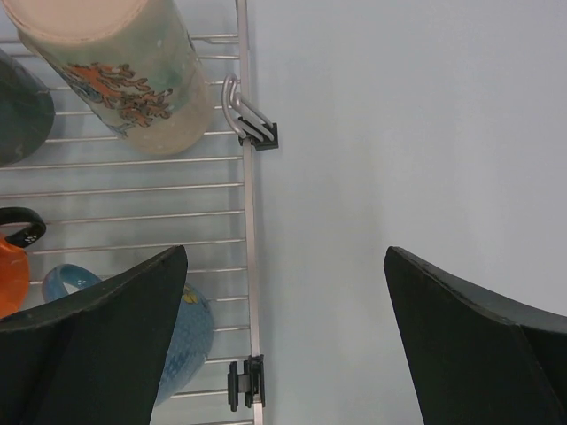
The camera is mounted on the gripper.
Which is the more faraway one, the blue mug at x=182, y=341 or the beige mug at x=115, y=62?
the blue mug
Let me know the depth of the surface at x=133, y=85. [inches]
approx. 7.6 inches
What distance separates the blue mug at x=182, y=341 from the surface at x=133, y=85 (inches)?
approx. 6.0 inches
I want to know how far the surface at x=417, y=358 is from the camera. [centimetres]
approx. 11.2 centimetres
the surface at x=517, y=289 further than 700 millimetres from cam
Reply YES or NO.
NO
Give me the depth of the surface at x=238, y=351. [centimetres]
approx. 31.0 centimetres
